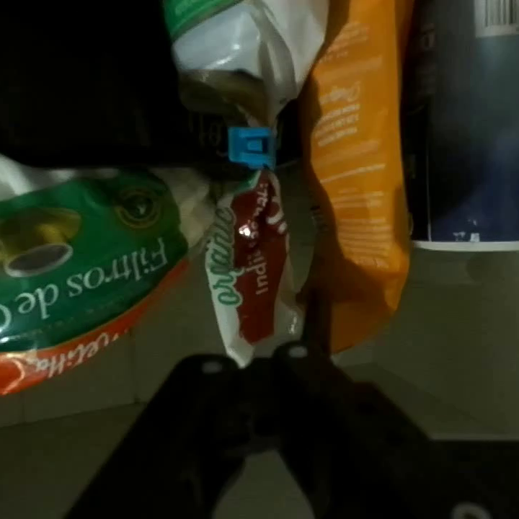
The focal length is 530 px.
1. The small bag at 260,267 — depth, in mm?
The small bag at 260,267 appears at a camera distance of 238 millimetres.
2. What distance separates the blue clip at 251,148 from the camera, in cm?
The camera is separated from the blue clip at 251,148 by 19.7 centimetres.
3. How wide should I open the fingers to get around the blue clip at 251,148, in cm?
The physical width of the blue clip at 251,148 comes out to 1.7 centimetres.
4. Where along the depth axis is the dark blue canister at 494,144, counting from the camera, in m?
From the lens, the dark blue canister at 494,144 is about 0.237 metres away.
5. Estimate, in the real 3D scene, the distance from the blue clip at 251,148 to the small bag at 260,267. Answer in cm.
The distance of the blue clip at 251,148 from the small bag at 260,267 is about 6.1 centimetres.
